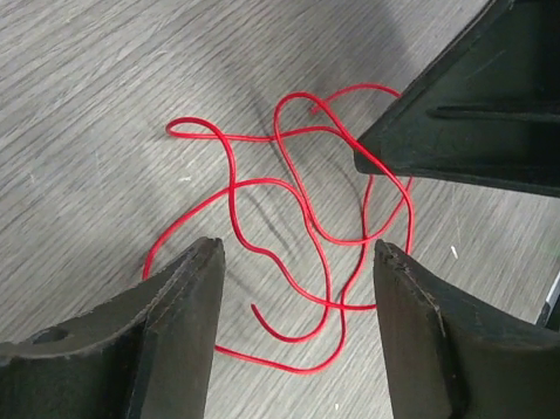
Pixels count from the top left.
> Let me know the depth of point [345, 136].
211 millimetres
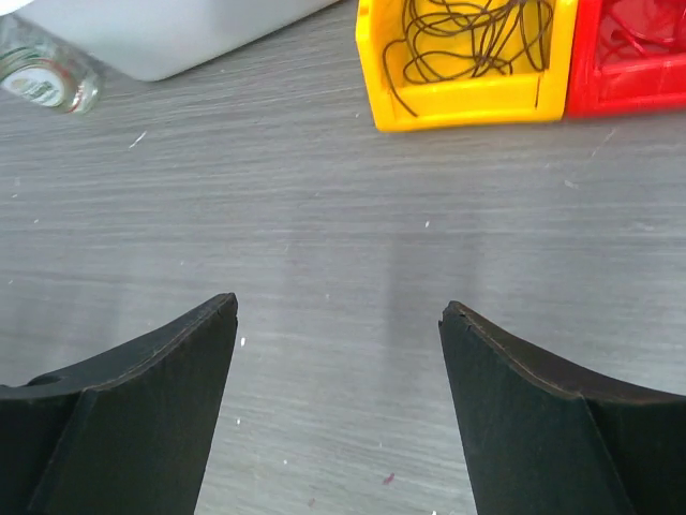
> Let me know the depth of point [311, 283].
323 millimetres
